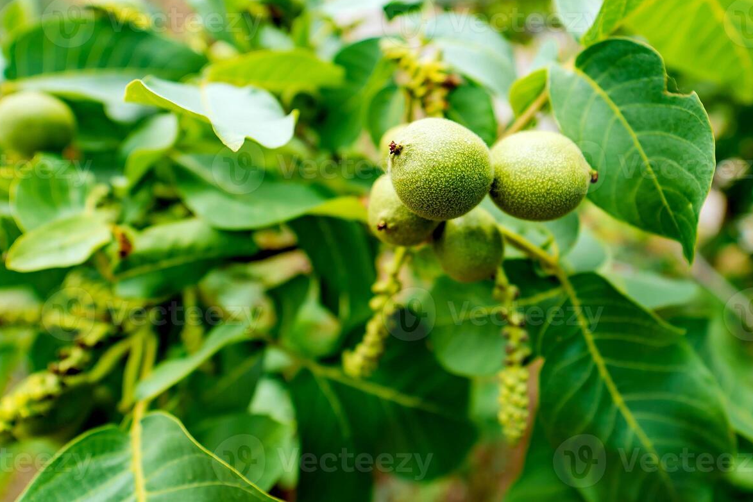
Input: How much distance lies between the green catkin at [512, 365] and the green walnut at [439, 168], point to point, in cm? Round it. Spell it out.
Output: Eight centimetres.
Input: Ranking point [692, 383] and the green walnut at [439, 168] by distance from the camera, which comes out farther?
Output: Point [692, 383].
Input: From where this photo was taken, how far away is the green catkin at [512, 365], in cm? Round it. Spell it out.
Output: Twenty-one centimetres.
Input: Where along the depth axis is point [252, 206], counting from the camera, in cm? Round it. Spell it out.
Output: Twenty-three centimetres.
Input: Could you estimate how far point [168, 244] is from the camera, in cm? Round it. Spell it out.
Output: Twenty-three centimetres.
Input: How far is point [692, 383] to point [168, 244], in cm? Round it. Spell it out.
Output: Twenty centimetres.
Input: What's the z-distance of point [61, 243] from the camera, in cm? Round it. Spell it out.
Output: Twenty-two centimetres.
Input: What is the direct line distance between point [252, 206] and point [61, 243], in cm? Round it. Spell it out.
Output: Six centimetres.
